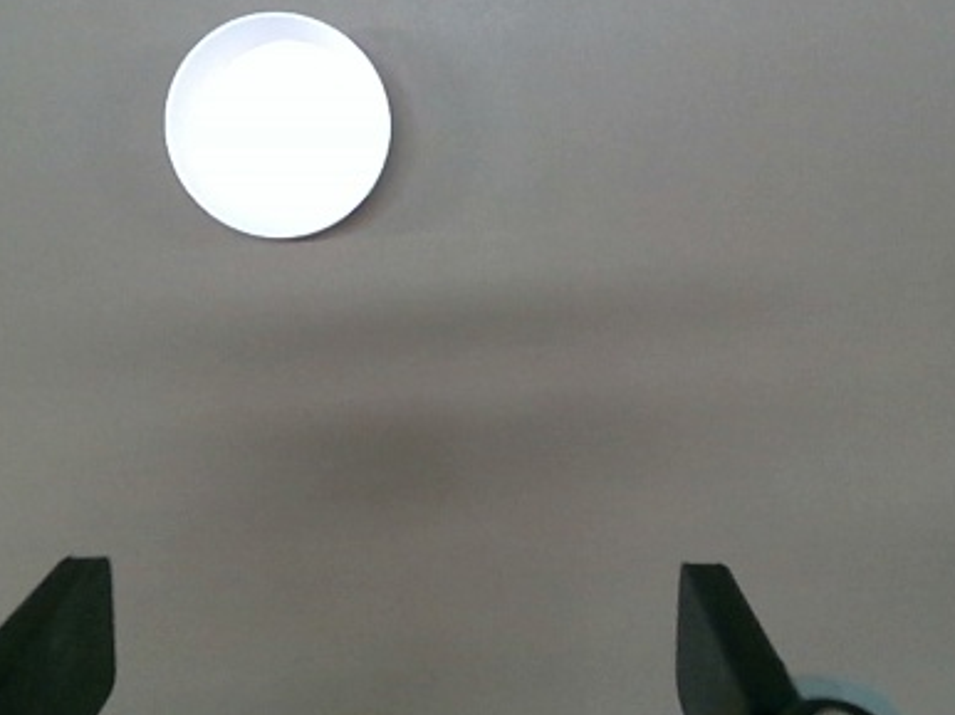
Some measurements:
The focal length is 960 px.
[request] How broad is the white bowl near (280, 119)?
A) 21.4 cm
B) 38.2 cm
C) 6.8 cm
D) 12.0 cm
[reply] D
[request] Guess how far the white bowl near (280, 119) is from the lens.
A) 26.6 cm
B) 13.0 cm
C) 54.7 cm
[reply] C
